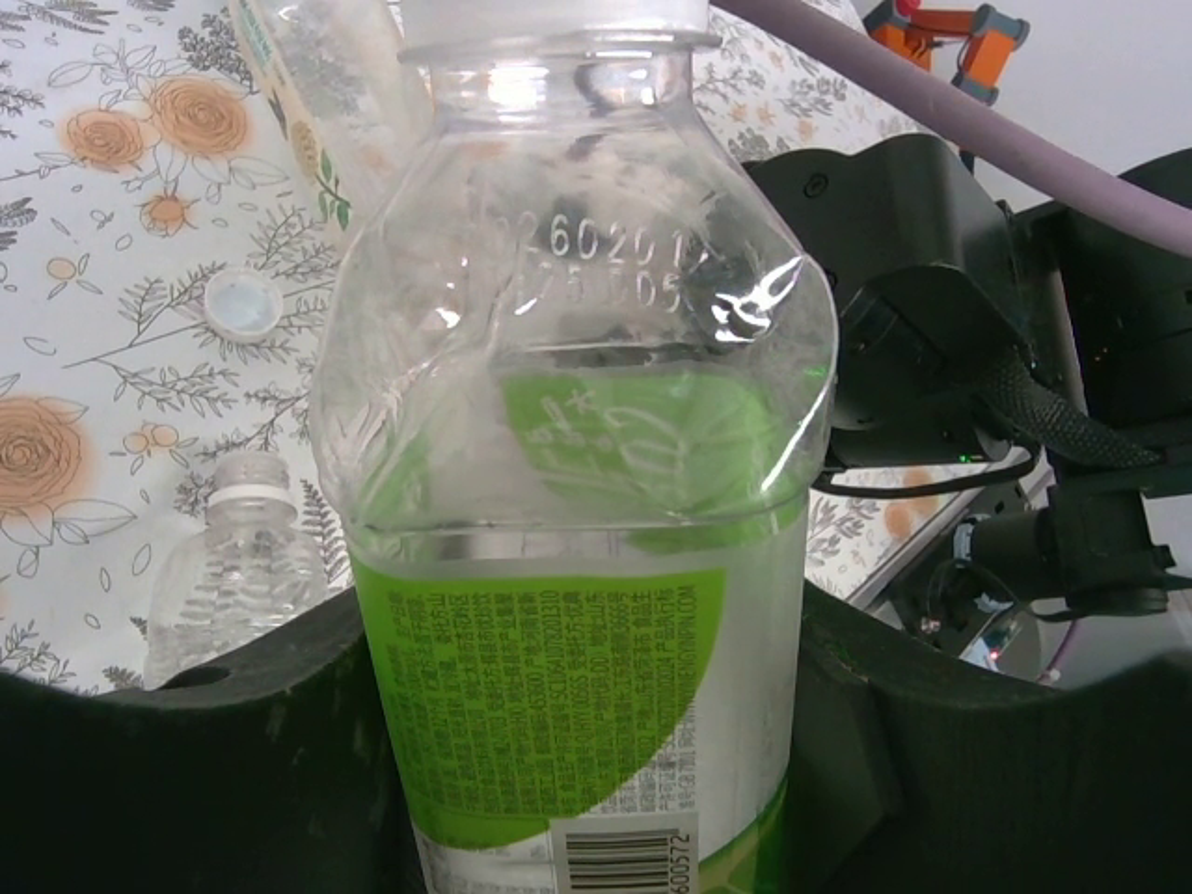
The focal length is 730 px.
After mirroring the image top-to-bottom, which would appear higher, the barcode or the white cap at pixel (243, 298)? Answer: the barcode
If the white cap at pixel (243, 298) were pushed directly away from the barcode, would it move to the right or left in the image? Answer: left
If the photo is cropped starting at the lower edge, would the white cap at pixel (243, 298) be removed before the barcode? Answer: no
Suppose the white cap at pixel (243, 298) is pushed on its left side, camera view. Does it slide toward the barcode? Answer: yes
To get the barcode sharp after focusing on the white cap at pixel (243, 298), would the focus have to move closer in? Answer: yes
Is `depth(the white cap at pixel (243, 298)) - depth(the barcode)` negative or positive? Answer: positive
